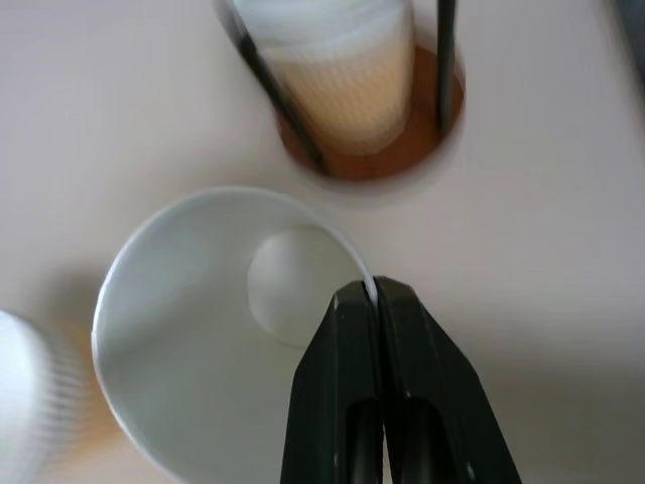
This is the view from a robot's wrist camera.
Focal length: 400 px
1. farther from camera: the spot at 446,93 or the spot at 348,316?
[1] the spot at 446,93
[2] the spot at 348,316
[1]
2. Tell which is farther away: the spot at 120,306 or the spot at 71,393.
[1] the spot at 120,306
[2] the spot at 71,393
[2]
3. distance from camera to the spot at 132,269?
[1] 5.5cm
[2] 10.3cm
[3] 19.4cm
[2]
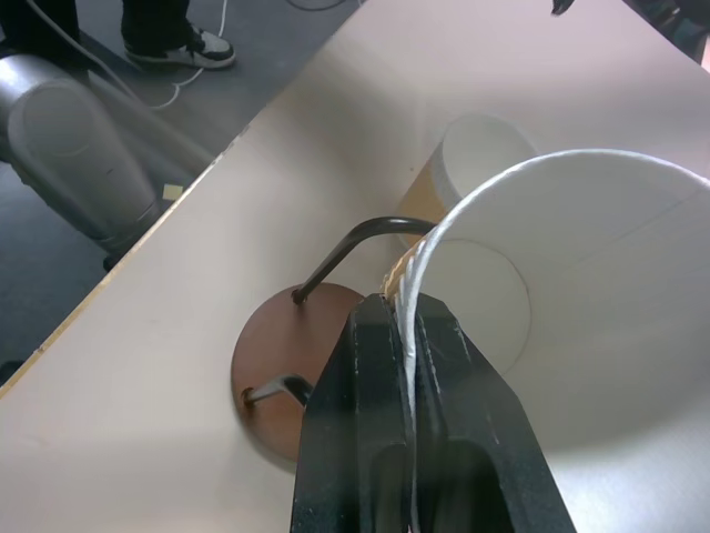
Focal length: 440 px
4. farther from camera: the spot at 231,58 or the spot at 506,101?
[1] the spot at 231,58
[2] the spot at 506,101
[1]
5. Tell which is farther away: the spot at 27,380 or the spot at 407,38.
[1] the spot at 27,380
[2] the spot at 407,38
[2]
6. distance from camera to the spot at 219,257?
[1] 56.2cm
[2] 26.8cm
[2]
